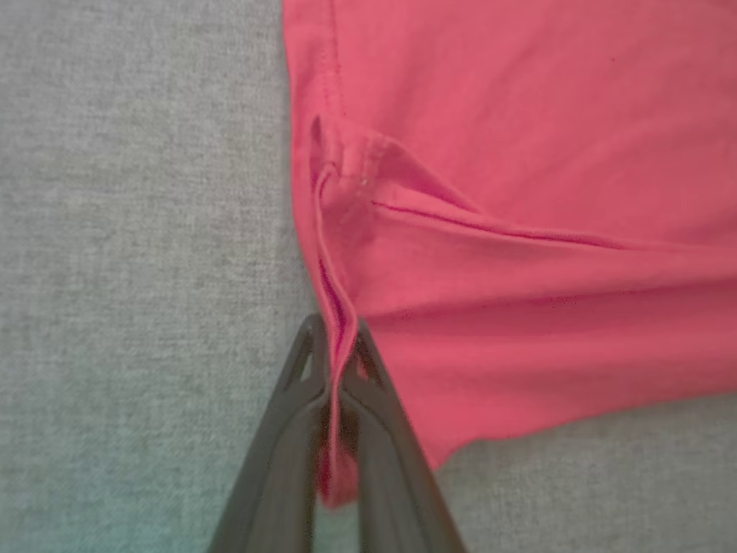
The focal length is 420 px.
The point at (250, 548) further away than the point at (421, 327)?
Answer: no
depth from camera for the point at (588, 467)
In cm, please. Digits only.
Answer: 12.0
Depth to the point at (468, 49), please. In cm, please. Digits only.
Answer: 15.2
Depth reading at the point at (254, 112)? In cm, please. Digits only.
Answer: 11.8
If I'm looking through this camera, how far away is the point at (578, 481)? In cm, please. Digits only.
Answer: 11.8
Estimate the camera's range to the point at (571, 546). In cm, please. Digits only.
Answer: 11.3
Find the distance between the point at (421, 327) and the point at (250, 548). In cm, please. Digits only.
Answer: 7.3
